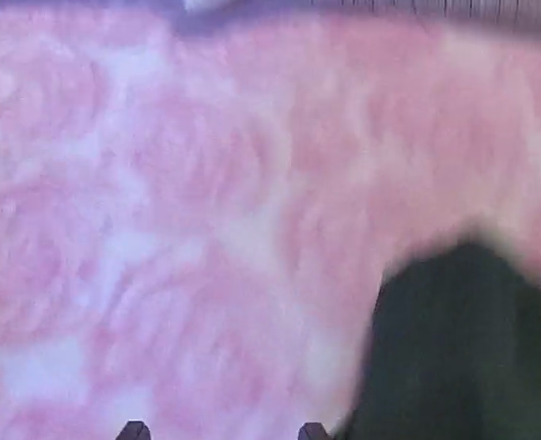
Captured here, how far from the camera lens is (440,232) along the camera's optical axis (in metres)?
0.373

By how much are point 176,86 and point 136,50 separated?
0.067 meters

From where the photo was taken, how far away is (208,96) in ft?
1.481

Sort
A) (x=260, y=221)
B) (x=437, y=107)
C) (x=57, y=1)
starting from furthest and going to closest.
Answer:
(x=57, y=1) > (x=437, y=107) > (x=260, y=221)

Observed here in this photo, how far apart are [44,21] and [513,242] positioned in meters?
0.460

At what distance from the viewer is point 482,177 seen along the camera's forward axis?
40.6 centimetres

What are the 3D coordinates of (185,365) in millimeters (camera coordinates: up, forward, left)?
(-78, 308, 46)

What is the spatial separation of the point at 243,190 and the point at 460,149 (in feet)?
0.544

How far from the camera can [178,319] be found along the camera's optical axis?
327 mm

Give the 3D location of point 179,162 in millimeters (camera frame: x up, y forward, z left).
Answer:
(40, 406, 63)

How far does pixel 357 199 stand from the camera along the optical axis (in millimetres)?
387

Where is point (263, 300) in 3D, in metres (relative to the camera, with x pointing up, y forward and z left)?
(-0.046, 0.337, 0.004)

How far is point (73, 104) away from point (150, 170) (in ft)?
0.349

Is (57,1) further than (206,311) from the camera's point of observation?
Yes

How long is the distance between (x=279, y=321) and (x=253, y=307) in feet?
0.057

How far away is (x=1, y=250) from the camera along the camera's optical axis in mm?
355

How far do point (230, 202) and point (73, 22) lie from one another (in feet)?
0.913

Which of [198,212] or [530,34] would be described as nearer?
[198,212]

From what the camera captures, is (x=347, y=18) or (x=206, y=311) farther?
(x=347, y=18)

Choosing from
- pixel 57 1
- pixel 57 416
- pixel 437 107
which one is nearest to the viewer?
pixel 57 416

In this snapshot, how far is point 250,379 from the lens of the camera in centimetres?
30.5

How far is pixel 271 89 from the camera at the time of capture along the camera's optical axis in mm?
458

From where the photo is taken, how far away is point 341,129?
43.0 cm
